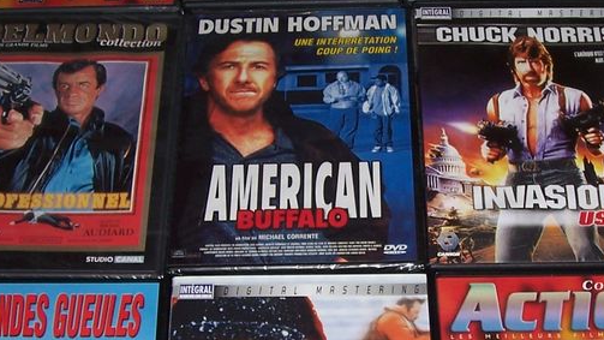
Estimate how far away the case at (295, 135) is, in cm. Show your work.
Edges: (295, 7), (295, 265)
Real size ~ 15.1 cm
Size in pixels = 265 - 7 = 258 px
Focal length ~ 1180 px
Depth = focal length * real size / size in pixels = 1180 * 15.1 / 258 = 69.1 cm
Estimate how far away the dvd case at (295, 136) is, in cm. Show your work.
Edges: (295, 7), (295, 265)
Real size ~ 15.1 cm
Size in pixels = 265 - 7 = 258 px
Depth = focal length * real size / size in pixels = 1180 * 15.1 / 258 = 69.1 cm
